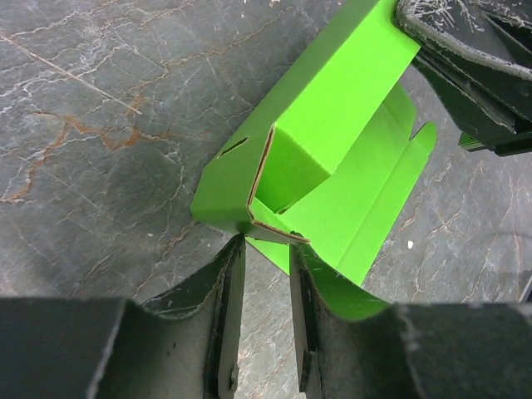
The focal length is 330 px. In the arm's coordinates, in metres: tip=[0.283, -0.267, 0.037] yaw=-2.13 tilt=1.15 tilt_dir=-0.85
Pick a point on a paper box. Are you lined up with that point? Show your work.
Paper box: at (324, 164)
Going straight down, the gripper lands at: (238, 246)
Offset right in the picture ≈ -0.014 m (measured parallel to the ground, though from here the point appears right of the landing spot)
Offset up in the picture ≈ 0.019 m
Picture right, in the arm's axes = (cos(yaw), sin(yaw)) = (cos(-2.13), sin(-2.13)) = (-0.531, -0.848)
Picture up, in the arm's axes = (-sin(yaw), cos(yaw)) = (0.848, -0.531)
Move = offset right * picture right + offset up * picture up = -0.014 * (-0.531, -0.848) + 0.019 * (0.848, -0.531) = (0.024, 0.002) m
New position = tip + move = (0.283, -0.267) + (0.024, 0.002) = (0.307, -0.265) m
Distance to move = sqrt(0.024^2 + 0.002^2) = 0.024 m
Lined up (within 0.02 m)? 0.024 >= 0.02, so no
